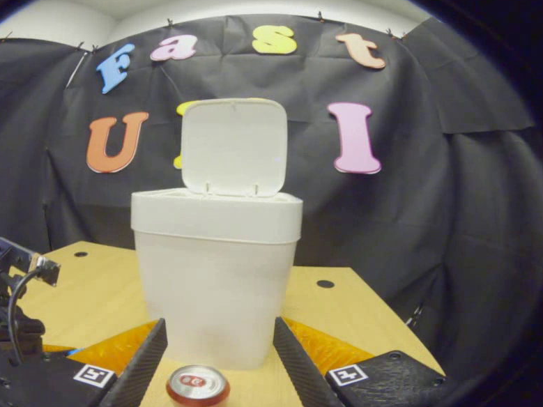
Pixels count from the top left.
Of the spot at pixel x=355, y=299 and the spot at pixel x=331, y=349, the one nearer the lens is the spot at pixel x=331, y=349.
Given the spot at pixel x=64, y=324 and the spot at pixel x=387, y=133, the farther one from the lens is the spot at pixel x=387, y=133.
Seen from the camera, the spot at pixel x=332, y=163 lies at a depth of 0.72m.
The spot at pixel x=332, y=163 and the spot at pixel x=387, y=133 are 0.27m apart.
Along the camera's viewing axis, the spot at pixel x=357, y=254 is 0.75m out.
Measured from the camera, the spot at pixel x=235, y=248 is 0.22m away.
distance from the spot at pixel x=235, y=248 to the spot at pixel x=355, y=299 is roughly 0.47m
